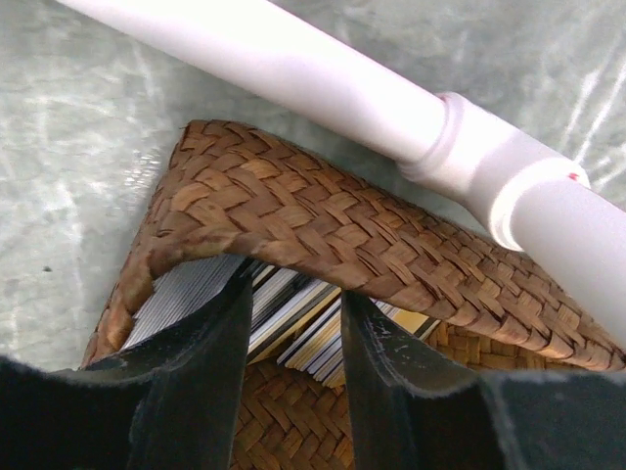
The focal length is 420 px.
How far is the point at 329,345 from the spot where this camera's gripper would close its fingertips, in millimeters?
72

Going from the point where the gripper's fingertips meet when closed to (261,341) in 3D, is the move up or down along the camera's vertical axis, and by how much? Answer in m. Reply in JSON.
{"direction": "down", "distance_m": 0.032}

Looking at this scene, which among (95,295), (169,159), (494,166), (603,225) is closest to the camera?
(603,225)

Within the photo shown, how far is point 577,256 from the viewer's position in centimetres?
10.7

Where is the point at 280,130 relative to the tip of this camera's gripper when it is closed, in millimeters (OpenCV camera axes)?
(-6, -57, 8)

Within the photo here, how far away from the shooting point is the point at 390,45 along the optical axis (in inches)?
5.78

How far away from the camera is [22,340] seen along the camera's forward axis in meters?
0.193

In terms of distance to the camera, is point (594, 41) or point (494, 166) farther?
point (594, 41)

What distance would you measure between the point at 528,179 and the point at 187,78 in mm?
114

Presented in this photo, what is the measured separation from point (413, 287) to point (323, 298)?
7.3 cm

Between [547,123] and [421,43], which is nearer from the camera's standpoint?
[421,43]

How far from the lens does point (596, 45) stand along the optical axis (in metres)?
0.158

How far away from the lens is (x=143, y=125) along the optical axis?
0.148 m

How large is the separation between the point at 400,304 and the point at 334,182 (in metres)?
0.050

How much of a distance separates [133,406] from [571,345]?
0.505 feet

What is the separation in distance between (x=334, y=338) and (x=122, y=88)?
0.142m

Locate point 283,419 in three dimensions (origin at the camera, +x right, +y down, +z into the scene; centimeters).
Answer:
(-1.4, 8.3, 19.0)

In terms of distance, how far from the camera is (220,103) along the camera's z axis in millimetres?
148

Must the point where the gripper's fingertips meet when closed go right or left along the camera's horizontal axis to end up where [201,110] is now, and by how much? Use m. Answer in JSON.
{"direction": "left", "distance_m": 0.033}

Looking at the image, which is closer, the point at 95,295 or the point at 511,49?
the point at 511,49

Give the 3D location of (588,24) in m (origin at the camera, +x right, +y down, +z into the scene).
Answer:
(0.101, -0.077, 0.153)

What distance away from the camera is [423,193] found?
181 mm

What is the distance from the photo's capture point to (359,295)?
0.395 ft

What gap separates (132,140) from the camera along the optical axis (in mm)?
151

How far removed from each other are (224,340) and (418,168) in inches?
3.43

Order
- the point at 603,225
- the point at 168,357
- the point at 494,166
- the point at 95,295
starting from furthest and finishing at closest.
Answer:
the point at 95,295, the point at 494,166, the point at 603,225, the point at 168,357

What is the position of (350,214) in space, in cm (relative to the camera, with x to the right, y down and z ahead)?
(1.2, -0.7, 14.0)
